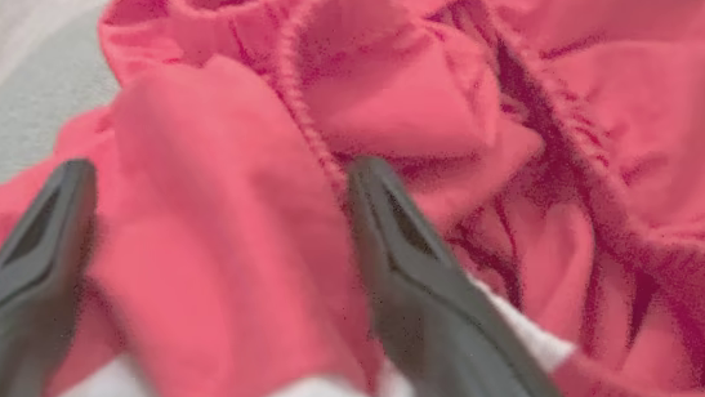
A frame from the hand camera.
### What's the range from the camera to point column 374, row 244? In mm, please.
91 mm.

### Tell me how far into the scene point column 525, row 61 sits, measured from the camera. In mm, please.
156 mm.

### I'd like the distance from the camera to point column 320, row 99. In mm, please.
120 mm.

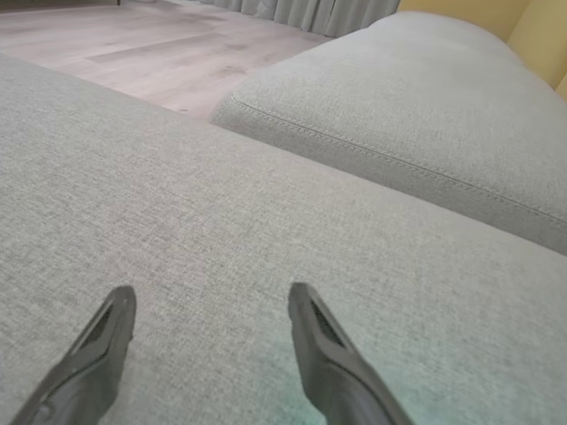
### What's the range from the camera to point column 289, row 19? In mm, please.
3460 mm.

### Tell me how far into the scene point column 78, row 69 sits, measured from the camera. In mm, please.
1463 mm.

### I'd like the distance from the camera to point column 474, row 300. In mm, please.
168 mm.

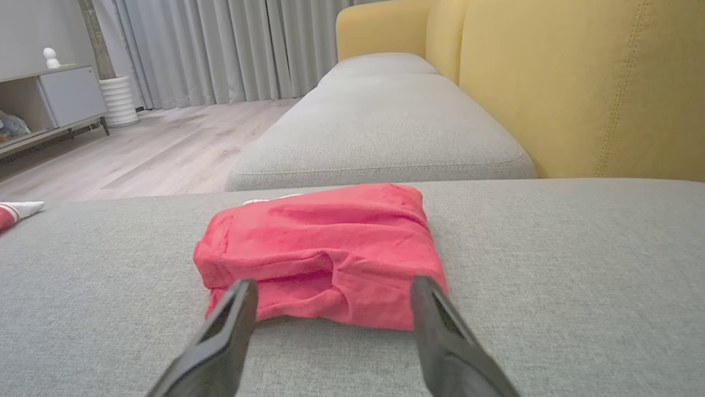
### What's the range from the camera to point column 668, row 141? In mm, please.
556 mm.

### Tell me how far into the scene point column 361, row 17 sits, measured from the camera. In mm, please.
2896 mm.

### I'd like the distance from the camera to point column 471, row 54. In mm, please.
1380 mm.

